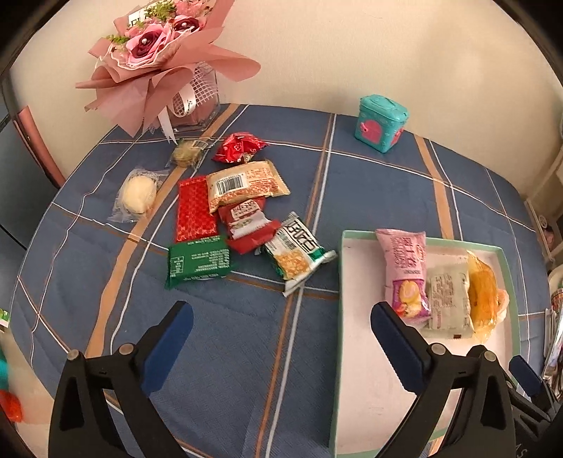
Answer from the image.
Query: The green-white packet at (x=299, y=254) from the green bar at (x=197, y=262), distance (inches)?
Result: Roughly 4.1 inches.
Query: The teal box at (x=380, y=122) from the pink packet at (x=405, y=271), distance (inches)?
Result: Roughly 10.2 inches.
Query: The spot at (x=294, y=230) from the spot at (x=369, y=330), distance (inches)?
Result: Roughly 5.1 inches.
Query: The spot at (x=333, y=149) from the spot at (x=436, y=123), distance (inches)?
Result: Roughly 11.4 inches.
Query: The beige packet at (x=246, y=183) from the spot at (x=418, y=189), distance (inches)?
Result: Roughly 10.5 inches.
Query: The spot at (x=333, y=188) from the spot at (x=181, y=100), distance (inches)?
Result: Roughly 10.3 inches.
